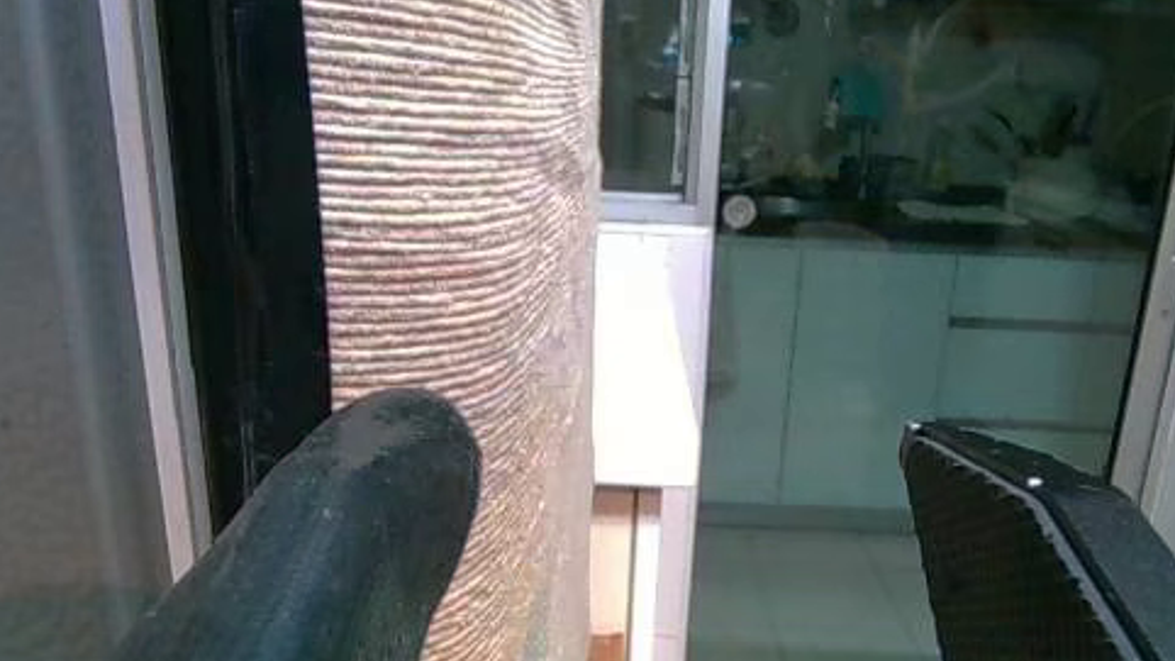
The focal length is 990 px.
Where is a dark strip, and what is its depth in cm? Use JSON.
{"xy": [230, 130], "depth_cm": 10.1}
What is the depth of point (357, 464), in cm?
8.2
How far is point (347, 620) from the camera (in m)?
0.066
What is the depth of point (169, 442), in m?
0.116
